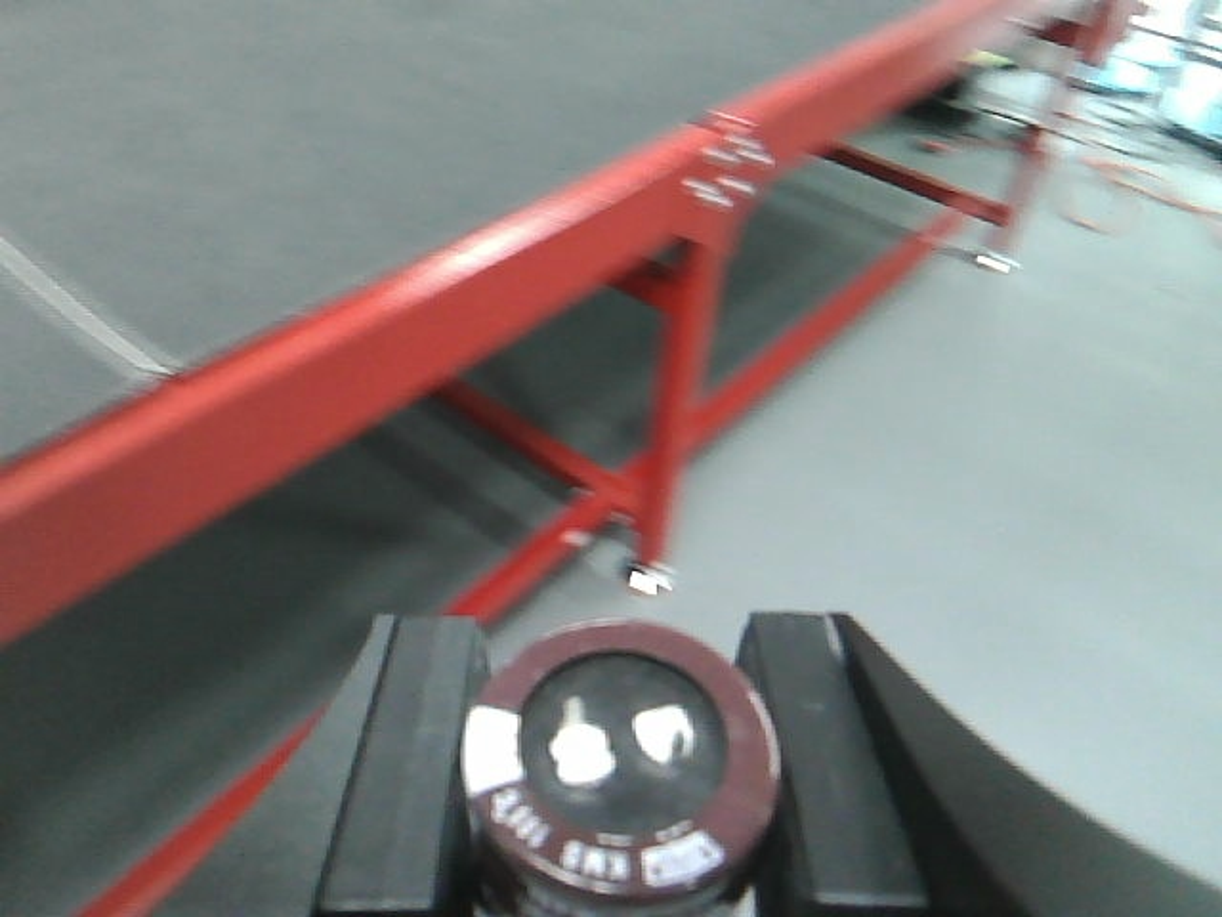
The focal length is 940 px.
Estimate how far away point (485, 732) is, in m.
0.094
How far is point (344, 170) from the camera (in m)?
0.845
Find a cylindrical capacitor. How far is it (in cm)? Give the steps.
Position in the image: (621, 757)
Endpoints: (463, 768), (778, 768)
Size in the image = 778 - 463 = 315 px
Physical size: about 3.0 cm
Distance from the camera = focal length * physical size / size in the image = 940 * 3.0 / 315 = 9.0 cm
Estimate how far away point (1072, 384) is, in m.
1.851
